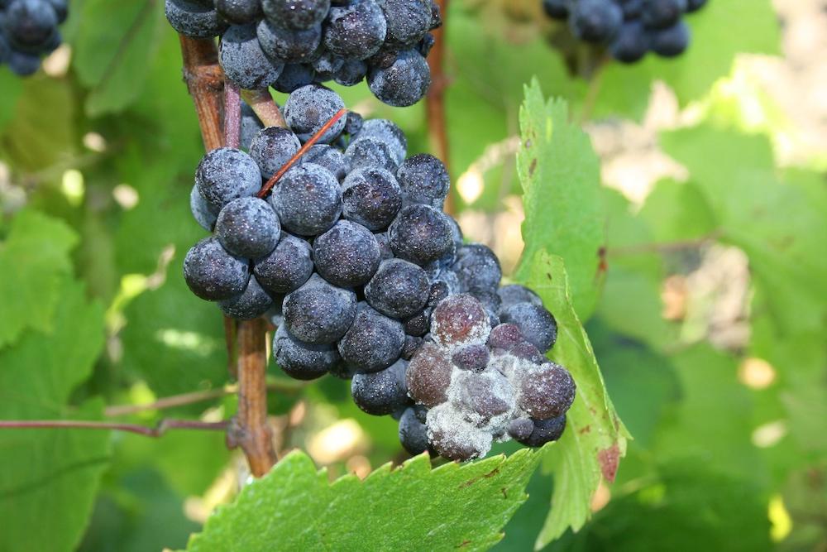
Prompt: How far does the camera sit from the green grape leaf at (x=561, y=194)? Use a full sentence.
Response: The estimated depth of the green grape leaf at (x=561, y=194) from the camera is 29.5 cm.

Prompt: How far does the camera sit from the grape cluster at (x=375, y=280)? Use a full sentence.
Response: The estimated depth of the grape cluster at (x=375, y=280) from the camera is 23.8 cm.

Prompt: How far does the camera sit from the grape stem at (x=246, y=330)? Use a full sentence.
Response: The estimated depth of the grape stem at (x=246, y=330) from the camera is 26.7 cm.

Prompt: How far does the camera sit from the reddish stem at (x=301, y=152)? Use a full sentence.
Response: The estimated depth of the reddish stem at (x=301, y=152) from the camera is 23.5 cm.

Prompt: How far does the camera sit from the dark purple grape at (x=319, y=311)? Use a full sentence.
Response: The estimated depth of the dark purple grape at (x=319, y=311) from the camera is 23.3 cm.

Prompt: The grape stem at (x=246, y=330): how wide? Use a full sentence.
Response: The real-world width of the grape stem at (x=246, y=330) is close to 0.7 cm.

